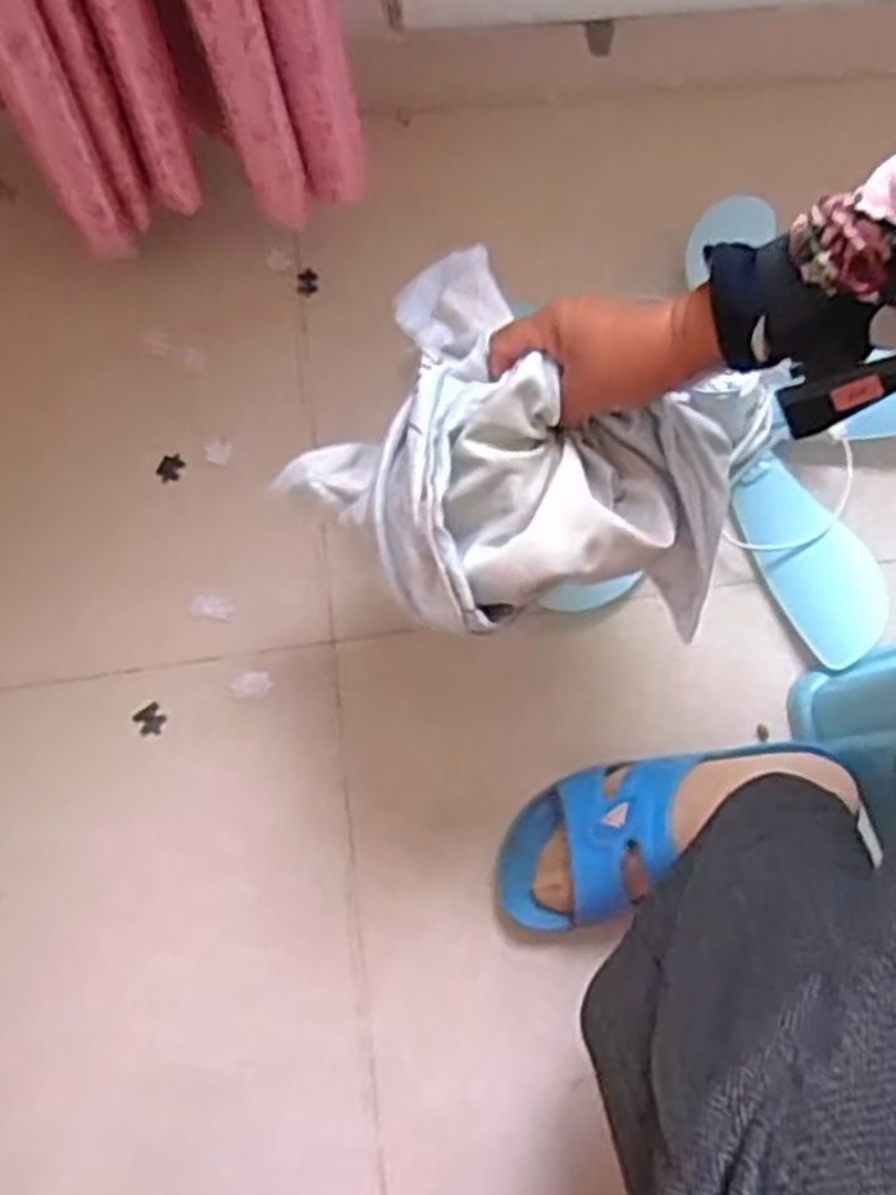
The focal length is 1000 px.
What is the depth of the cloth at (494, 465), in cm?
58.0
